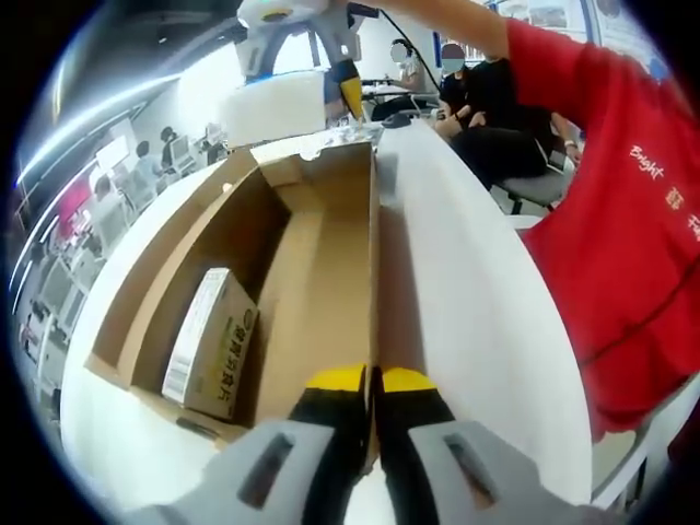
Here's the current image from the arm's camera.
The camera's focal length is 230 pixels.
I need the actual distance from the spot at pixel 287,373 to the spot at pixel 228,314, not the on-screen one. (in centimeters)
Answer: 6.9 centimeters
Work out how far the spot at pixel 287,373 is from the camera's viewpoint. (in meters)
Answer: 0.168 meters
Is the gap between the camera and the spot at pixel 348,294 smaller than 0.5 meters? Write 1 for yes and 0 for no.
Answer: 1
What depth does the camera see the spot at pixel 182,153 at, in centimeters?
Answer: 232.5 centimeters
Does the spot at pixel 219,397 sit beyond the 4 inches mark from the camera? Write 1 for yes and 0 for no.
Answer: 1
